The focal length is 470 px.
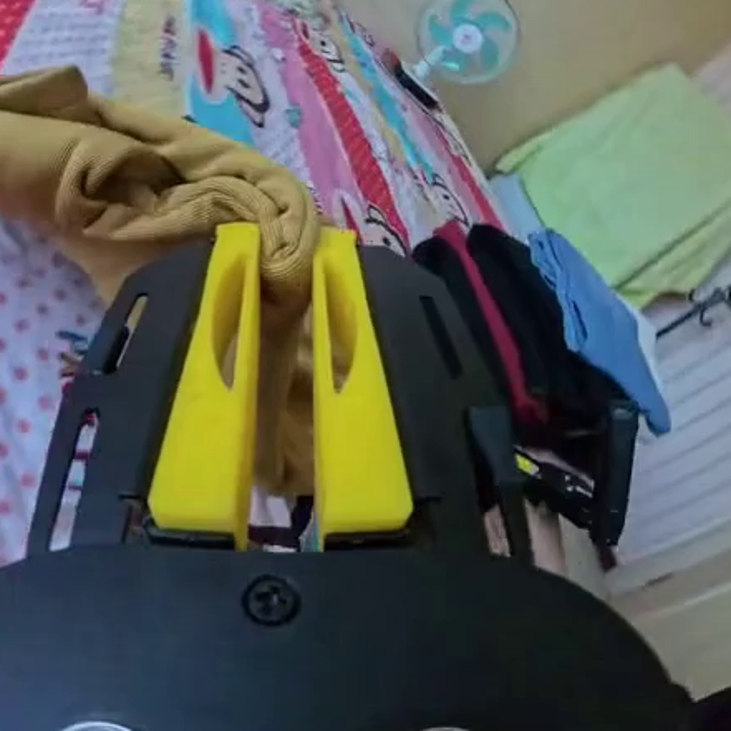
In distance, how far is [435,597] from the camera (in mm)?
58

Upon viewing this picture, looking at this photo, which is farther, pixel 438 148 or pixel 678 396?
pixel 678 396

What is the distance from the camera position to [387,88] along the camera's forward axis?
3.893ft

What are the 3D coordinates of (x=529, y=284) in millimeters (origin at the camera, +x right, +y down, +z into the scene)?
(236, -106, 650)

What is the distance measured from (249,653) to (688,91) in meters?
2.760

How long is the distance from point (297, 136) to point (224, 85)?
14.1 centimetres

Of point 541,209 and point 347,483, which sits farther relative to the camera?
point 541,209

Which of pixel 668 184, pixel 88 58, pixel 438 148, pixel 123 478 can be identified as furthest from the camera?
pixel 668 184

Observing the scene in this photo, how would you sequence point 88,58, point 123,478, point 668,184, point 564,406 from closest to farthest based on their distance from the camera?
point 123,478
point 88,58
point 564,406
point 668,184

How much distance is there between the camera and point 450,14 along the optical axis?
1.240 metres

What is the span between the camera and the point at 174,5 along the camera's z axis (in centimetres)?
51.7

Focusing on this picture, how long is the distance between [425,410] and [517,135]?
2437 millimetres

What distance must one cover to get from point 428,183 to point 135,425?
3.415 feet

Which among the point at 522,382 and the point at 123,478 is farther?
the point at 522,382

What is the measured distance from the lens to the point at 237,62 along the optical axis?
0.591 m

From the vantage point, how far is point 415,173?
0.972 metres

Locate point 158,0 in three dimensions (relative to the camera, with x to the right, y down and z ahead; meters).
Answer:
(-0.292, -0.513, 0.486)

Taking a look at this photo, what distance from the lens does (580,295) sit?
632 millimetres

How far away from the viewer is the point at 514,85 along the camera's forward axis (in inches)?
71.53

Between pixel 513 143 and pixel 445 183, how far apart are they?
1353 millimetres

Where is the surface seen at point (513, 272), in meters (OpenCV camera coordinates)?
(0.220, -0.127, 0.672)

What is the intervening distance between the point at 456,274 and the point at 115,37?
0.569 metres

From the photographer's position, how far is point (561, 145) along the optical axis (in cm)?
210.1
